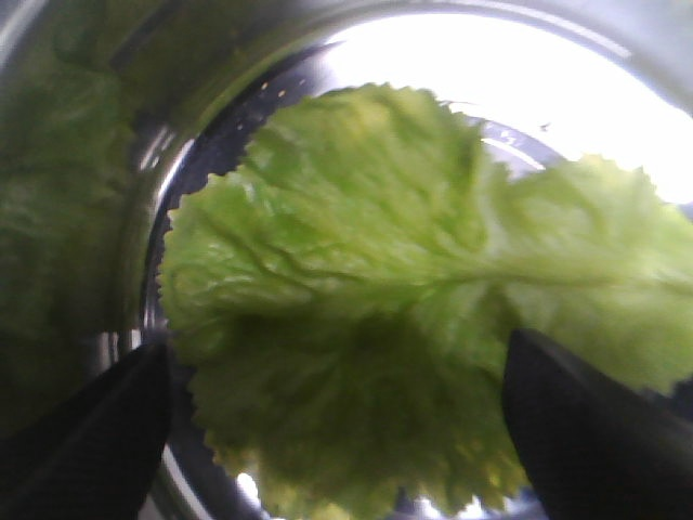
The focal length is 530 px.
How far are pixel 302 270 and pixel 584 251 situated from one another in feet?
0.216

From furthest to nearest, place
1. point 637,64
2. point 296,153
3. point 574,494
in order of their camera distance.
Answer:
point 637,64 → point 296,153 → point 574,494

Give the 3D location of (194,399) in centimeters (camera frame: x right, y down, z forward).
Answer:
(-3.3, 3.9, 12.9)

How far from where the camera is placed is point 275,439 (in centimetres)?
12.6

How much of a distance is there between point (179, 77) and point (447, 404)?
0.380 feet

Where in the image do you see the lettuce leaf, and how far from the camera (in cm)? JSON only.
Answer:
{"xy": [357, 314], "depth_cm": 12.6}

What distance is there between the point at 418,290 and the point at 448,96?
0.212 feet

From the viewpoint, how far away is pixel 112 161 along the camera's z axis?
14.6cm

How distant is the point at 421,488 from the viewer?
126 millimetres

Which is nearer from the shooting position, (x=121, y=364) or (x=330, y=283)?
(x=121, y=364)

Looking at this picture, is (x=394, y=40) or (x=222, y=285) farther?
(x=394, y=40)

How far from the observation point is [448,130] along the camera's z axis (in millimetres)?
119

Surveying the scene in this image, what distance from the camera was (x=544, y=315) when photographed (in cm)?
13.0

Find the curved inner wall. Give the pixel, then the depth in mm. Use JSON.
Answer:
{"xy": [131, 164], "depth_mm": 157}

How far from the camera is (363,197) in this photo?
0.399ft

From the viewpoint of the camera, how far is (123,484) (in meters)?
0.098

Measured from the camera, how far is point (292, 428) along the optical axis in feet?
0.412

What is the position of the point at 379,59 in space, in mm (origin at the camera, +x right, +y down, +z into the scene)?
(14, -53, 159)

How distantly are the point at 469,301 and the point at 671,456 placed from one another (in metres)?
0.060
